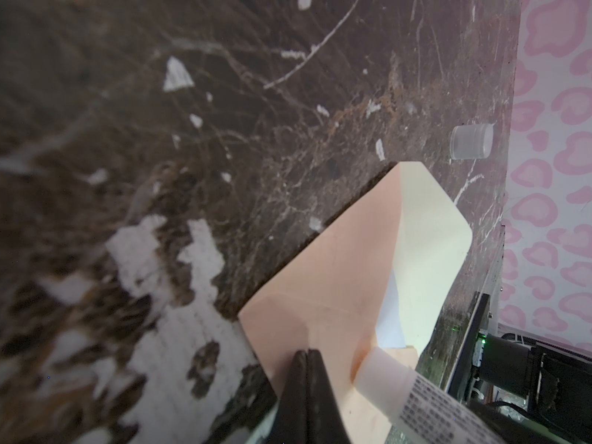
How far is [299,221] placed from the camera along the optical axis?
0.294 feet

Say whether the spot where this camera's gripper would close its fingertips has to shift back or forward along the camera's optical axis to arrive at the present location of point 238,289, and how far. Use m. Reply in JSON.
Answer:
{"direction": "back", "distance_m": 0.019}

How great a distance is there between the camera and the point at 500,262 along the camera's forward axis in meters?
0.555

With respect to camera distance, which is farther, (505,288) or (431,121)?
(505,288)

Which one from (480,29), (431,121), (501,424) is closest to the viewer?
(501,424)

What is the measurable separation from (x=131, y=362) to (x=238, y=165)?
0.051m

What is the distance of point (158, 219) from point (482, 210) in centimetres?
40.2

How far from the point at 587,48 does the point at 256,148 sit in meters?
0.615

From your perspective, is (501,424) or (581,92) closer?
(501,424)

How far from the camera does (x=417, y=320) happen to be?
0.590ft

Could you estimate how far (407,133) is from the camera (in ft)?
0.465

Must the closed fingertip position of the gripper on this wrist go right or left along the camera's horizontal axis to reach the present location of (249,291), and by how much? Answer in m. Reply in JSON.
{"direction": "left", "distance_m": 0.017}

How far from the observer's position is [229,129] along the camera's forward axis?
67 millimetres

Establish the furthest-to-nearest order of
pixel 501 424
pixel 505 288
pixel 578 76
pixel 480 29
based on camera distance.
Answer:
pixel 505 288 > pixel 578 76 > pixel 480 29 > pixel 501 424

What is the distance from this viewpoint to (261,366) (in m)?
0.085

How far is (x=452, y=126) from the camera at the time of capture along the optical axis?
0.652 feet

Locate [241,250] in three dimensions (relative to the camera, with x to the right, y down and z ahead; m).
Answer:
(-0.016, 0.008, 0.074)

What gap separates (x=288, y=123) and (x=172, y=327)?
64 mm

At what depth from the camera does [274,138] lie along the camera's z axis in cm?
7.8

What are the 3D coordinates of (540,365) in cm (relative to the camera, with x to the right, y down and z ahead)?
(29.3, 16.0, 28.7)

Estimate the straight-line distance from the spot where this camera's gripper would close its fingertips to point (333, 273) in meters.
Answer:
0.035

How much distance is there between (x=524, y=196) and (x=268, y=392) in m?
0.655

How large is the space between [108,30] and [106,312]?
0.052m

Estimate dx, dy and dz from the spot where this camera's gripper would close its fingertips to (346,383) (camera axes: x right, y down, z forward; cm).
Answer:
(2.2, 2.3, 2.7)

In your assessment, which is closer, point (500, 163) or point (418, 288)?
point (418, 288)

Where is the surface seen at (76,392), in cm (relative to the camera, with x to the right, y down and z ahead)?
(-4.4, 3.2, 5.2)

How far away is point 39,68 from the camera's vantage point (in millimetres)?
43
